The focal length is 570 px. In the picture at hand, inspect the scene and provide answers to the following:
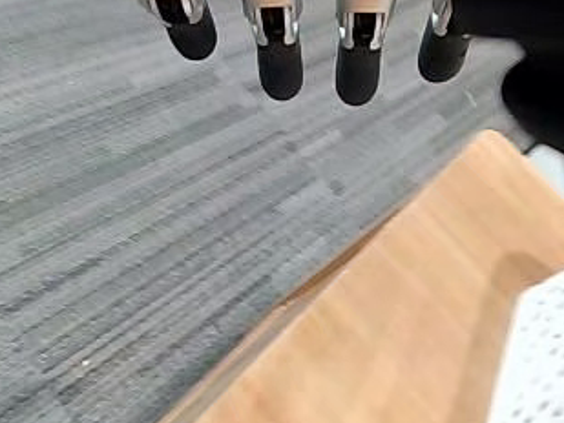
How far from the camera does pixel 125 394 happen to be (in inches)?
24.09

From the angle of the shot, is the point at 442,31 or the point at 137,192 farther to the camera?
the point at 137,192

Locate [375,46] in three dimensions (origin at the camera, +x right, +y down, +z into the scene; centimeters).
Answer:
(2.8, -4.9, 16.5)

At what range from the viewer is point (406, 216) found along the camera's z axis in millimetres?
294

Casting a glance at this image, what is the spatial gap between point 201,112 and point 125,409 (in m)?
0.386

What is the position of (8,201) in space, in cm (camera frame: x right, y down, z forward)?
(-29.3, -1.3, 64.5)

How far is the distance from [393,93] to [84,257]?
1.852ft

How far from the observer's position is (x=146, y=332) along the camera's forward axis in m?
0.644

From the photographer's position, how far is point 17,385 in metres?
0.578

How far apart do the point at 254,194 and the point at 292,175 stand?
0.070 m

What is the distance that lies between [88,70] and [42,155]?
0.141 metres

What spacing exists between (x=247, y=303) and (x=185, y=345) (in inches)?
3.53

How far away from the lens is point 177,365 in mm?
644

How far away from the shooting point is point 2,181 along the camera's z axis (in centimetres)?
65.1

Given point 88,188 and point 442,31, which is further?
point 88,188

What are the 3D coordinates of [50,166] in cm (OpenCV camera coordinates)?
(-26.5, -5.3, 68.1)

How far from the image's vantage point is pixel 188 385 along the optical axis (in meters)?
0.639

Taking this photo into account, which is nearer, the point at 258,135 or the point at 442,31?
the point at 442,31

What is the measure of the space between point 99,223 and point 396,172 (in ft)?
1.484

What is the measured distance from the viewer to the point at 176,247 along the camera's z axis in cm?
69.9

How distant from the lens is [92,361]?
0.611 m
